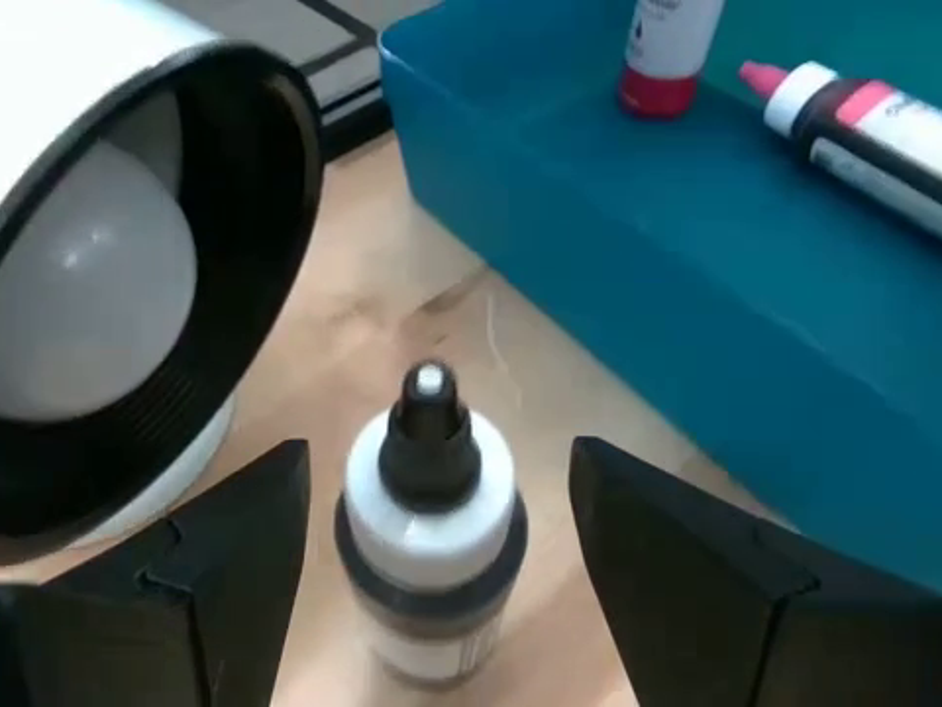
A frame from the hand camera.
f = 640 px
**Question:** If the wrist camera were aimed at the small bottle at [925, 163], which way should it pan to aim at the black cap at [428, 454], left or right? Answer in JSON.
**Answer:** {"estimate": "left"}

**Question:** In standard image coordinates, is the x value of the small bottle at [925, 163] greater than half the image width? Answer in JSON.
**Answer:** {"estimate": "yes"}

**Question:** If the gripper ignored the item closer to the image's bottom edge, which of the small bottle at [925, 163] or the black cap at [428, 454] would it pick? Answer in JSON.
**Answer:** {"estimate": "the small bottle"}

